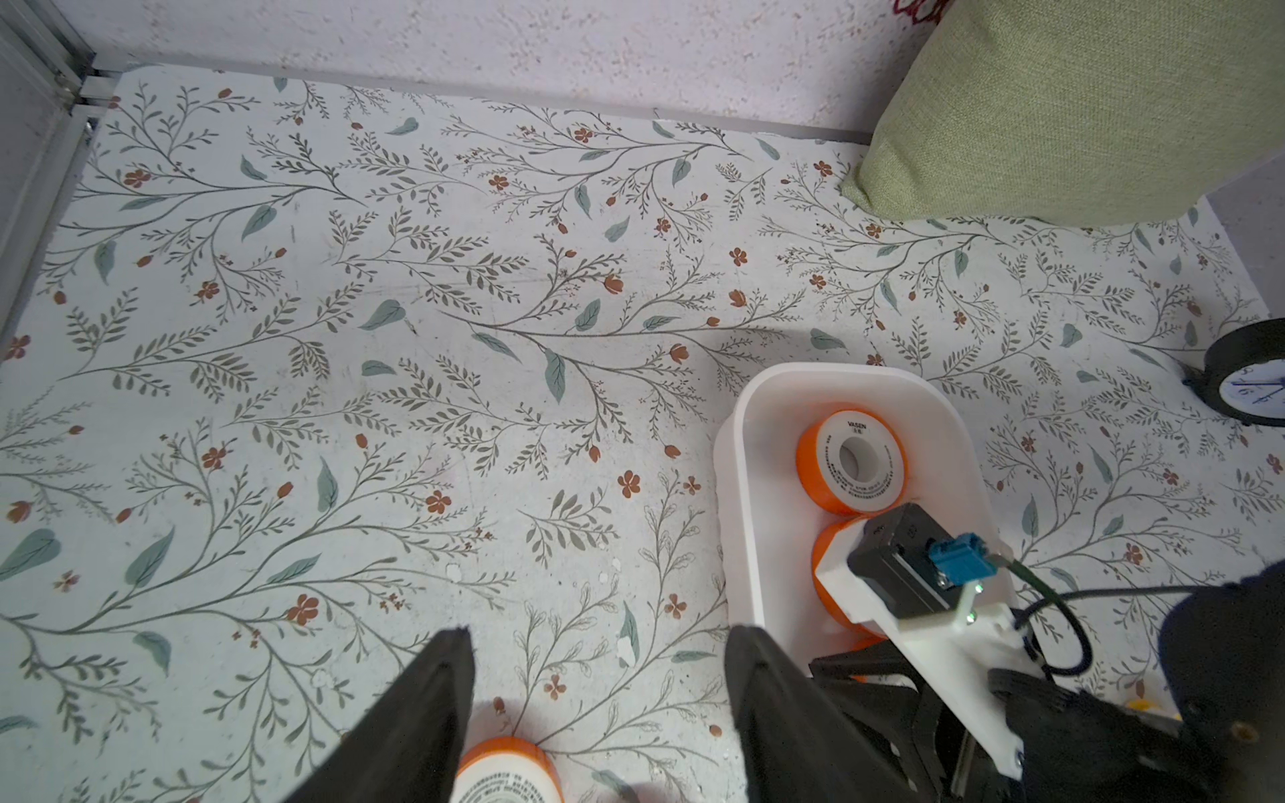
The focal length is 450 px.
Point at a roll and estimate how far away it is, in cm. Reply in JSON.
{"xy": [850, 458], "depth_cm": 32.2}
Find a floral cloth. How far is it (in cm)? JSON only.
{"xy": [395, 336], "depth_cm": 31.6}
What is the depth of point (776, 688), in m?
0.072
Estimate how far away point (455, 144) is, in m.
0.373
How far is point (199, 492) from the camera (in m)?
0.268
